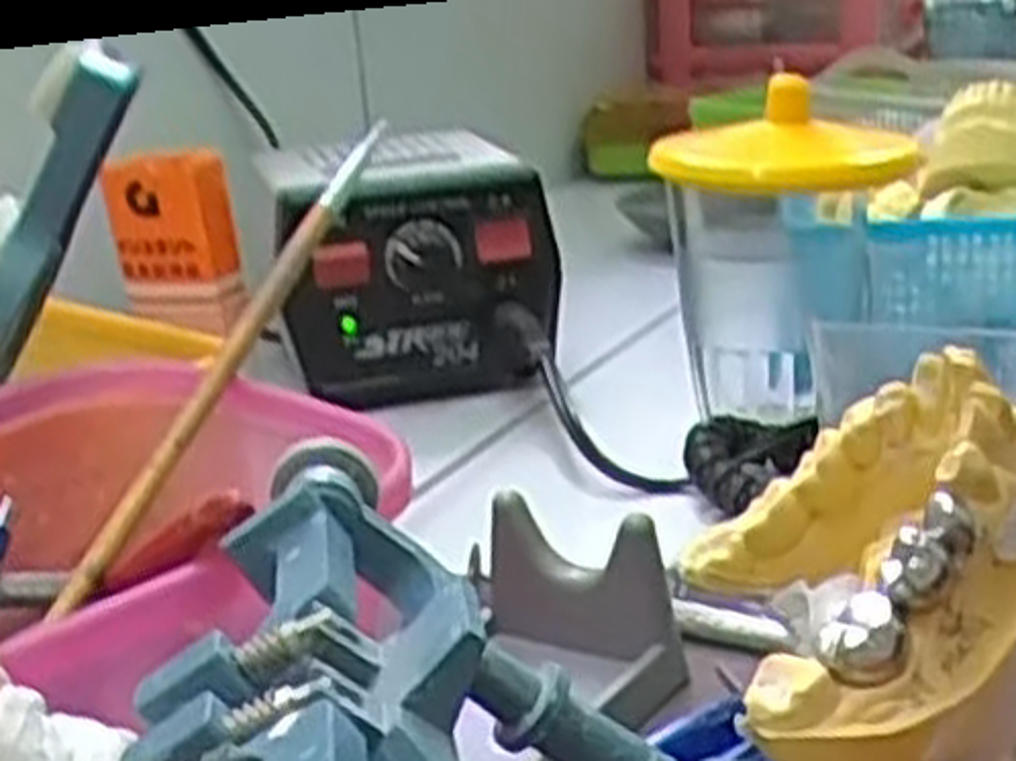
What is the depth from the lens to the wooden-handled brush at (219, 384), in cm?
36.6
